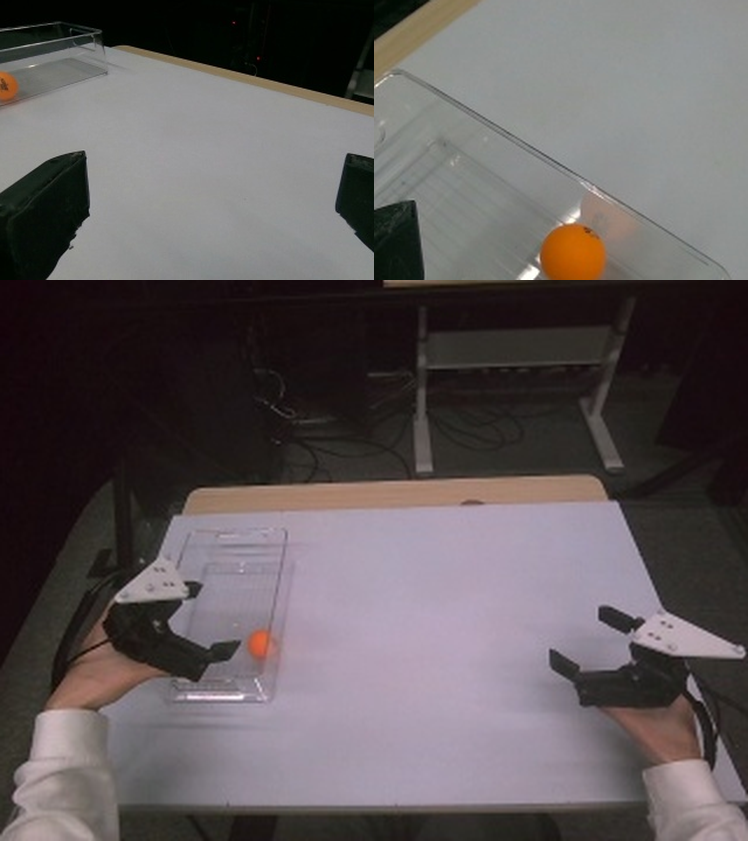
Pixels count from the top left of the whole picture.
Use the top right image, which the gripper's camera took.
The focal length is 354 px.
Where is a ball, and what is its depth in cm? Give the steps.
Position in the image: (571, 257)
Edge pixels: (550, 233), (596, 279)
Apparent span = √((596 − 550)² + (279 − 233)²) = 65 px
Physical span ≈ 3.9 cm
Distance from the camera = focal length × physical span ÷ apparent span = 354 × 3.9 ÷ 65 = 21.2 cm
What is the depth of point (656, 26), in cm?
36.4
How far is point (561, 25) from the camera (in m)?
0.387
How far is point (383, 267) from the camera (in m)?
0.070
